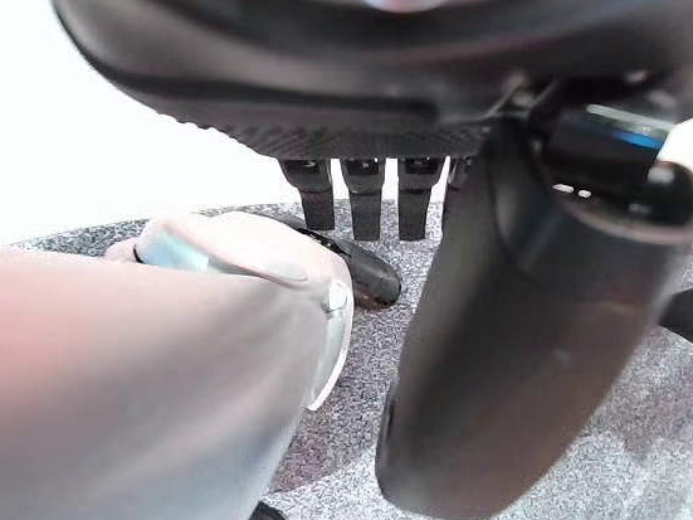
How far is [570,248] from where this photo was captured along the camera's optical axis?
1.96 inches

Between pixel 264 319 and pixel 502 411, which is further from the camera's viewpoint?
pixel 264 319

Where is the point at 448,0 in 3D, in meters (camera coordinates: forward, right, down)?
(0.045, 0.012, -0.031)

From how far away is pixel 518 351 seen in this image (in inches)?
2.33

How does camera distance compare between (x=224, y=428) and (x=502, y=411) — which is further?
(x=224, y=428)

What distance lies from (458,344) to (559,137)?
36mm

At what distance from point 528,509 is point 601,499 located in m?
0.111

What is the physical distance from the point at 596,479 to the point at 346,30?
0.664 metres

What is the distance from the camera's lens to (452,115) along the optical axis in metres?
0.060

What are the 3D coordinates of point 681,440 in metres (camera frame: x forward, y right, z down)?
(0.520, 0.489, 0.263)

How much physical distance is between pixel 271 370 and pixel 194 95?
0.276 ft

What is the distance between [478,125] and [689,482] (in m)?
0.760

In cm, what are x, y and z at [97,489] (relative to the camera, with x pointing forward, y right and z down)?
(6.5, -4.0, 3.7)

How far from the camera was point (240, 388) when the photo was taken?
0.346 feet

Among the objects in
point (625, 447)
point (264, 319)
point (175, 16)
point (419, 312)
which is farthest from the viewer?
point (625, 447)

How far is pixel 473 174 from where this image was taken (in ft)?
0.205

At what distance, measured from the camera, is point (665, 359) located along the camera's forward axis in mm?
511

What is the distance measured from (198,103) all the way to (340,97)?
2.4 cm

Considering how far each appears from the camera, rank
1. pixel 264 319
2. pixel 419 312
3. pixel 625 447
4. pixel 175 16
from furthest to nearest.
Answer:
pixel 625 447 → pixel 264 319 → pixel 419 312 → pixel 175 16

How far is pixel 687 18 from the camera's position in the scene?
0.041 m

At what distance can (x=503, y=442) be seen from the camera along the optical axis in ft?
0.235

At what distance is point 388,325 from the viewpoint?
49.6 centimetres

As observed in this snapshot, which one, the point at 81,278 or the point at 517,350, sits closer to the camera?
the point at 517,350
